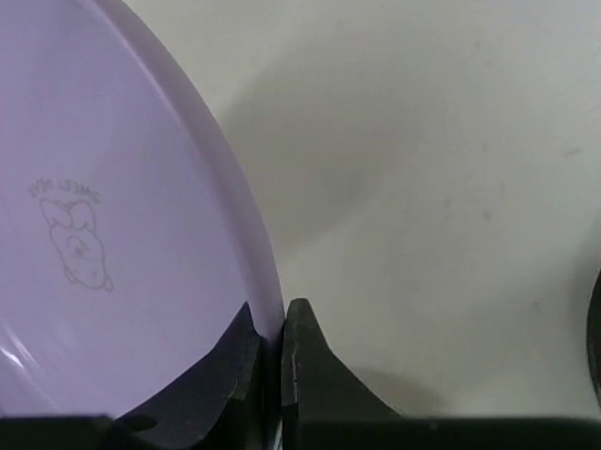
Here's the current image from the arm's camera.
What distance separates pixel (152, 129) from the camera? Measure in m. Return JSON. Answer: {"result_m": 0.145}
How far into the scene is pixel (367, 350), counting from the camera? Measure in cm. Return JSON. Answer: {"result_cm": 30.3}
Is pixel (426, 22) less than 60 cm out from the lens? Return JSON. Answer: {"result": true}
